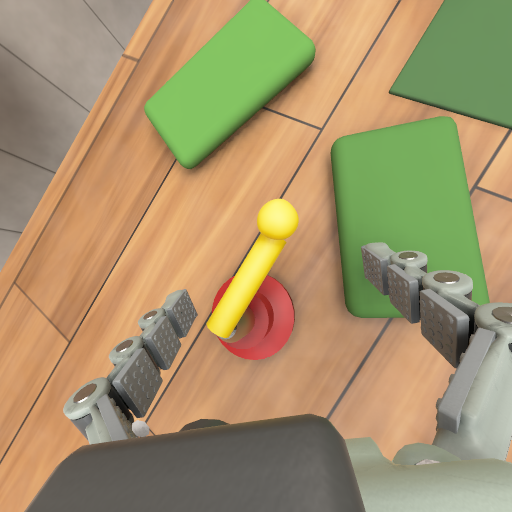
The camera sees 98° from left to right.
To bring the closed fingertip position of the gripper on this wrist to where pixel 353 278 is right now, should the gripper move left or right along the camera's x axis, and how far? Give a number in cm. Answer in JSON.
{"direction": "right", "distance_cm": 6.2}

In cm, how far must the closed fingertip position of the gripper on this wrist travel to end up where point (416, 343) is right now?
12.2

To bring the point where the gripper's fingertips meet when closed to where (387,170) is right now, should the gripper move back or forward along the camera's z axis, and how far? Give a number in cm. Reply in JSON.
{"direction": "forward", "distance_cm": 1.9}

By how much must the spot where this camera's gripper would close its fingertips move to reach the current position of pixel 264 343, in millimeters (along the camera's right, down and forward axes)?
(-4, 55, 37)

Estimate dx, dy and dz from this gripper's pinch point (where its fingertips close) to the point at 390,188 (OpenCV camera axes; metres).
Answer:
(0.089, -0.068, 0.017)

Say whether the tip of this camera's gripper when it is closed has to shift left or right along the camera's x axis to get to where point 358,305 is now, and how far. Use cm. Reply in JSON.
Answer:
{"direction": "right", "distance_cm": 6.4}

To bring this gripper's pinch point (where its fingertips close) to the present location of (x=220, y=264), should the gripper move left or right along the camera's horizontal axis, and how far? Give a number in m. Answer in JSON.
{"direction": "left", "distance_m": 0.046}

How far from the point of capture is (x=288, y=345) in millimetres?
192

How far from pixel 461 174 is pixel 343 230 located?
0.282 feet

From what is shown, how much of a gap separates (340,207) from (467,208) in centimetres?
8.2

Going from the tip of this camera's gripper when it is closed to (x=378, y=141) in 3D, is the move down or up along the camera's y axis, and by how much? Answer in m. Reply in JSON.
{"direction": "up", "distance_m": 0.107}

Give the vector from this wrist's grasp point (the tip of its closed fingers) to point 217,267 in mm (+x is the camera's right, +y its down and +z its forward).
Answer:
(-49, -7, 71)

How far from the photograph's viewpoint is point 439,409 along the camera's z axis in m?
0.049

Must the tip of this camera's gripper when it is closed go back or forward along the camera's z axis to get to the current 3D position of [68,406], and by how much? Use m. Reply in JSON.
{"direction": "back", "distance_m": 0.068}

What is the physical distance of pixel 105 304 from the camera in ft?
0.821

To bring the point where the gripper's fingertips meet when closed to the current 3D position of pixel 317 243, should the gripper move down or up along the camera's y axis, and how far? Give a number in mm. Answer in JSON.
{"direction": "up", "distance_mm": 29}

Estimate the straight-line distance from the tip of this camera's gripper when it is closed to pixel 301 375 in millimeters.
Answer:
95

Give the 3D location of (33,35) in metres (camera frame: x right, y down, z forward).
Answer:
(-0.727, -0.720, 0.725)

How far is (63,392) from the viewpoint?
9.86 inches

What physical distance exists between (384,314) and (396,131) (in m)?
0.138
